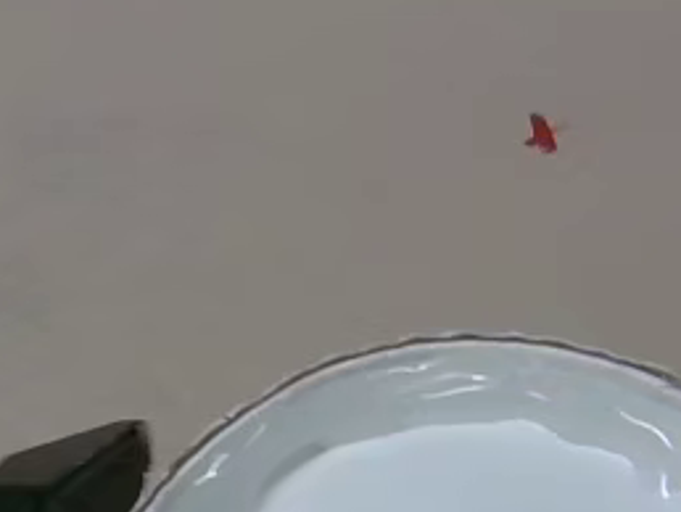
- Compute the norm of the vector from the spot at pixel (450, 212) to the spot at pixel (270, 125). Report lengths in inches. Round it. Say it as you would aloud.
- Two inches.
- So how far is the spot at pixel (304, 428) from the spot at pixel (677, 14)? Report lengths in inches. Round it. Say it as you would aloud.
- Nine inches.
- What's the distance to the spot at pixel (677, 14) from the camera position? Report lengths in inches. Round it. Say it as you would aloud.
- Eleven inches.
